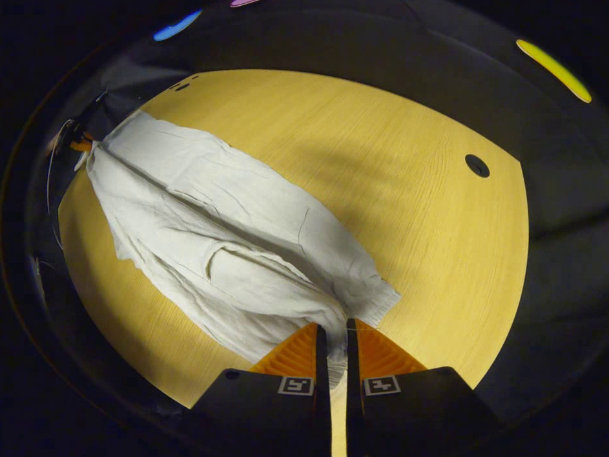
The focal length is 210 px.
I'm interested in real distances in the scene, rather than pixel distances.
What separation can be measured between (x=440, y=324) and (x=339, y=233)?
165 millimetres

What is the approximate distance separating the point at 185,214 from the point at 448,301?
12.34 inches

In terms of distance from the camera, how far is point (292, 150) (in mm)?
258

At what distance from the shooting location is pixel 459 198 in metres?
0.223

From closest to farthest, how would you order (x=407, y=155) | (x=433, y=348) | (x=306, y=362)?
(x=306, y=362)
(x=433, y=348)
(x=407, y=155)

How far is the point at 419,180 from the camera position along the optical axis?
23.4 cm

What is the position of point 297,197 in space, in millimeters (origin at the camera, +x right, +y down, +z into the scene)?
(-8, -39, 227)

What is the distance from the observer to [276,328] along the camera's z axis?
0.155 meters

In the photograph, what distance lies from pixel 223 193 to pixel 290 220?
9.4 cm

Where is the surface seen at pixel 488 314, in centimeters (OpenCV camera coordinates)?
(23.0, 12.7, 16.4)

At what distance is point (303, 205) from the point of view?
0.222 meters

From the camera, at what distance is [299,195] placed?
0.228 m

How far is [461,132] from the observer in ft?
0.916

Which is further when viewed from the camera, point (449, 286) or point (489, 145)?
point (489, 145)

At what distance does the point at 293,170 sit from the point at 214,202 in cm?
10.5

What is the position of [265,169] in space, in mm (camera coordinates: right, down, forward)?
(-50, -83, 245)

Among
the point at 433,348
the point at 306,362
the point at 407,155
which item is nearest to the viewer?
the point at 306,362

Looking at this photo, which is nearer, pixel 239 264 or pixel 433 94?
pixel 239 264

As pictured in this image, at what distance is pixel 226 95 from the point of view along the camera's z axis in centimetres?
32.5

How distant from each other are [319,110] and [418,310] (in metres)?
0.353

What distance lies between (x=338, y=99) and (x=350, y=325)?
1.261 ft

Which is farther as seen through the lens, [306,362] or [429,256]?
[429,256]

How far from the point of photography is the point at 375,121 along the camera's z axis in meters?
0.278
